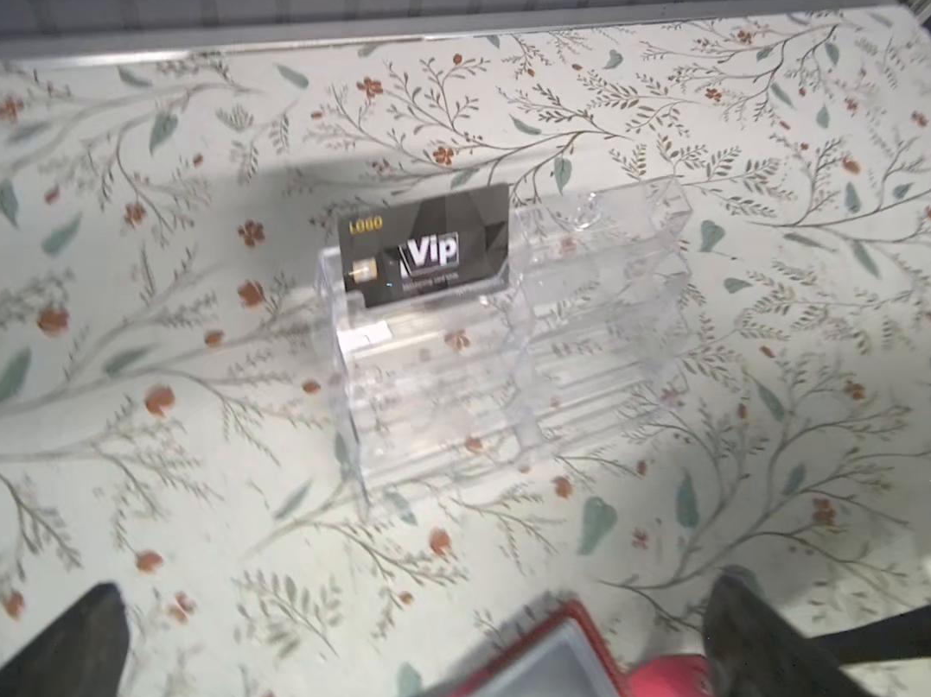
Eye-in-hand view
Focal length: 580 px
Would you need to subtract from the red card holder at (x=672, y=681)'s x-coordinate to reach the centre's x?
Yes
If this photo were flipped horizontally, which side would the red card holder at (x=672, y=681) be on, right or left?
Left
